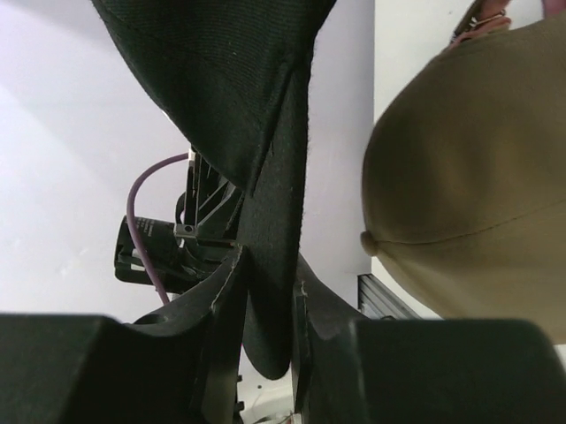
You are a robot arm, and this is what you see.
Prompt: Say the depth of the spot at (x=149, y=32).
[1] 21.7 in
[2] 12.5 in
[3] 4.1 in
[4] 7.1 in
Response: [3] 4.1 in

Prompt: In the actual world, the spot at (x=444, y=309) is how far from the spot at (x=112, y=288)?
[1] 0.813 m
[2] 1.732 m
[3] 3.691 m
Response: [1] 0.813 m

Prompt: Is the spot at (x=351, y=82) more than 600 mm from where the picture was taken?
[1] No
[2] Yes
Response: [2] Yes

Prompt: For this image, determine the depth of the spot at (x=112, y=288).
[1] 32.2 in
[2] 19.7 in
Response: [1] 32.2 in

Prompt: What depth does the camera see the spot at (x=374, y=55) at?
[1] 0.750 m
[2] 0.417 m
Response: [1] 0.750 m

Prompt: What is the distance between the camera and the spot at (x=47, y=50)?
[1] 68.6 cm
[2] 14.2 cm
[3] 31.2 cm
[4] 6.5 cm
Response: [1] 68.6 cm

